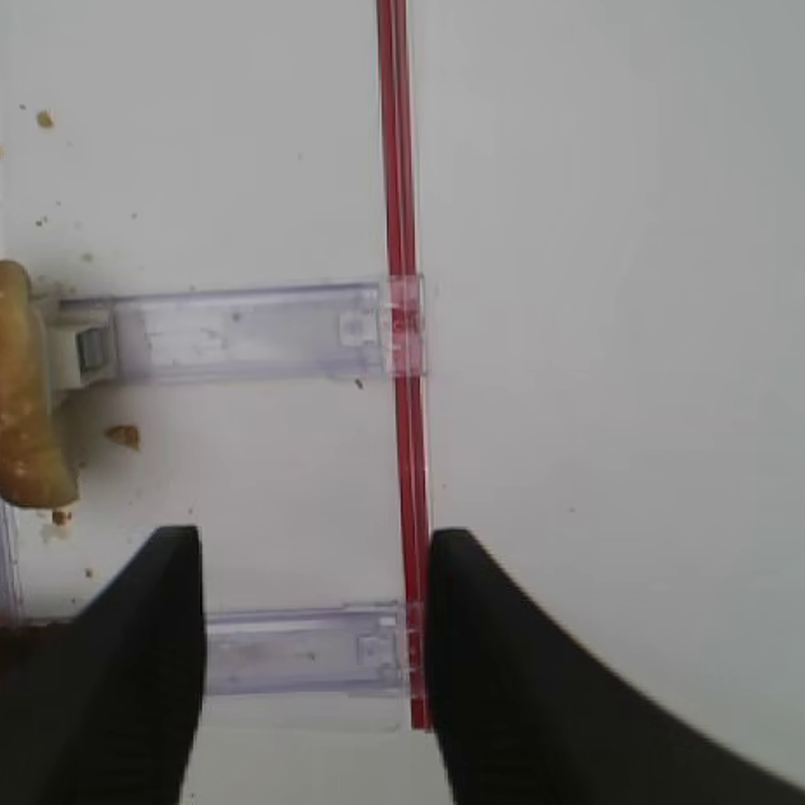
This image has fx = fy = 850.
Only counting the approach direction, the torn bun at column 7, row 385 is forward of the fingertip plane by 12.9 cm.
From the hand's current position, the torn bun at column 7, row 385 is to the left.
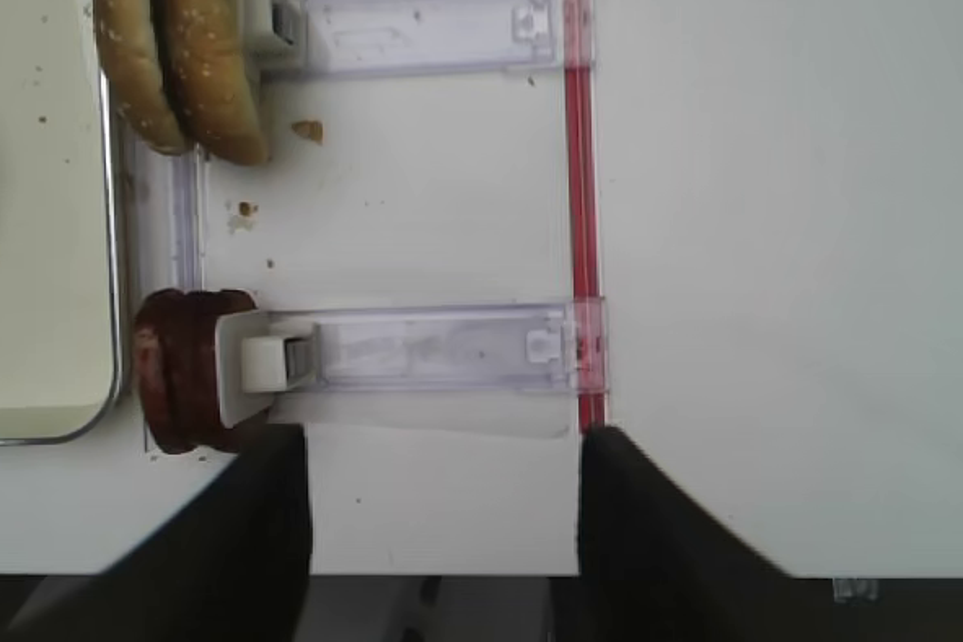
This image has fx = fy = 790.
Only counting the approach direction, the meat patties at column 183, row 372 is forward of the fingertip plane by 14.5 cm.
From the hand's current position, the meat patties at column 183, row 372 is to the left.
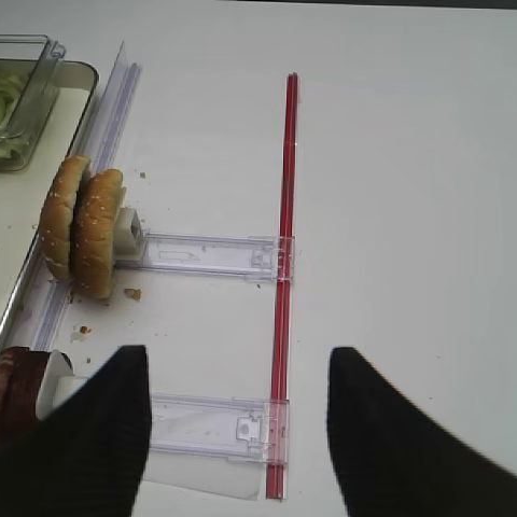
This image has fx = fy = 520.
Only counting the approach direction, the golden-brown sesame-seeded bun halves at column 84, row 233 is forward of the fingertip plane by 21.5 cm.
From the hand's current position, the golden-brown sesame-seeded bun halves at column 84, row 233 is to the left.
